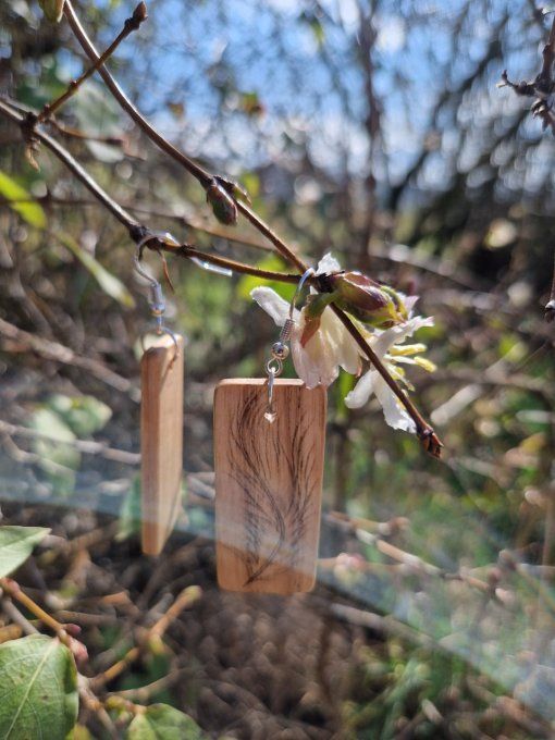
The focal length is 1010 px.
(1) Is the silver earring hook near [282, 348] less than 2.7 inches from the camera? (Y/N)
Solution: N
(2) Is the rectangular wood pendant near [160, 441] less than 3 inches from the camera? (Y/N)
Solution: N
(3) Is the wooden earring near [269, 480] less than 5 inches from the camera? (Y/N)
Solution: N
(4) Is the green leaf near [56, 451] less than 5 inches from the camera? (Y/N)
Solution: N
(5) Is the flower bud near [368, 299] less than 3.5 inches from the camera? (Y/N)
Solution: N
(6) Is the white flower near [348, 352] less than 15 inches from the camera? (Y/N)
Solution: Y
